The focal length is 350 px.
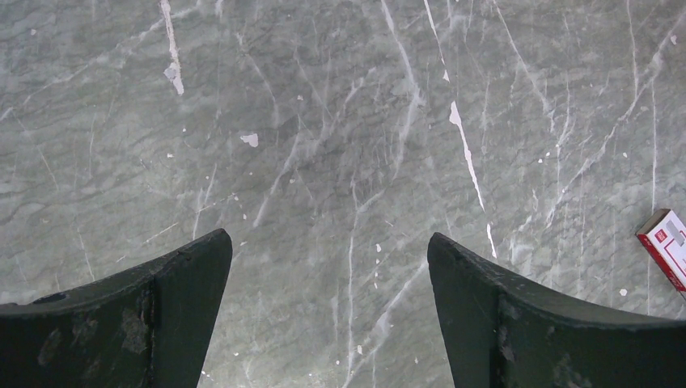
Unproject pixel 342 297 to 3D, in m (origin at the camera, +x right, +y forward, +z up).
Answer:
(0.000, 0.282, -0.081)

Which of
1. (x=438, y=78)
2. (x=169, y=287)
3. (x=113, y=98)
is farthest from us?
(x=438, y=78)

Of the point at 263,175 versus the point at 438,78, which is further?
the point at 438,78

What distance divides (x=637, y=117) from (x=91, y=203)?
494 mm

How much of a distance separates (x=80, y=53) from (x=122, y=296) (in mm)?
276

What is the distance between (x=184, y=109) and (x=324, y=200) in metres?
0.132

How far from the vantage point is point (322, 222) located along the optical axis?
0.284 metres

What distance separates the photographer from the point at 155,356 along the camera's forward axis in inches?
3.54

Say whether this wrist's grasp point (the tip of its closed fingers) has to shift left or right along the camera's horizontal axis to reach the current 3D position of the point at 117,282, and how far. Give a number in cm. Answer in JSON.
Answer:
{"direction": "left", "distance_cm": 5.1}

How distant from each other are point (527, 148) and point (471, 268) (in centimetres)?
26.4

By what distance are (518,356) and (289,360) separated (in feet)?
0.763

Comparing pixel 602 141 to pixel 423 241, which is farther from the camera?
pixel 602 141

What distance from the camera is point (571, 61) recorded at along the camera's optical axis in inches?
13.23

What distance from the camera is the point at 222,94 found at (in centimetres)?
28.1

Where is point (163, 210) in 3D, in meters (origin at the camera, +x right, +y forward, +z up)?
(-0.137, 0.266, -0.011)

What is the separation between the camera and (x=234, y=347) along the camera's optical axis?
0.870 ft

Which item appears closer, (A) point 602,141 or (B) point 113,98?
(B) point 113,98

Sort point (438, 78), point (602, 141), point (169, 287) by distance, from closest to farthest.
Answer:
point (169, 287), point (438, 78), point (602, 141)

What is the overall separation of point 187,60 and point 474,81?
0.248 m

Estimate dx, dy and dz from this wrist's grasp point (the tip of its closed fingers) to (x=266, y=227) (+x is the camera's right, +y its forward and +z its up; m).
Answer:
(-0.054, 0.128, -0.007)

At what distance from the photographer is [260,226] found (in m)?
0.276

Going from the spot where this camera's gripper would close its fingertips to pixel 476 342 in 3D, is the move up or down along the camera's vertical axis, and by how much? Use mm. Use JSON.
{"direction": "down", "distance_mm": 23}

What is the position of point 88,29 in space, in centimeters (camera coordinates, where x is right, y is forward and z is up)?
(-19.8, 26.9, 13.0)

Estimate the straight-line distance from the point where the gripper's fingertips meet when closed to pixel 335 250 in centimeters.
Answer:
13.7

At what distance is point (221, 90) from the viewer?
0.281 m

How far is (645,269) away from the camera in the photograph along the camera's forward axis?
328 mm

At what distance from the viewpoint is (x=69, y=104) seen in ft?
0.860
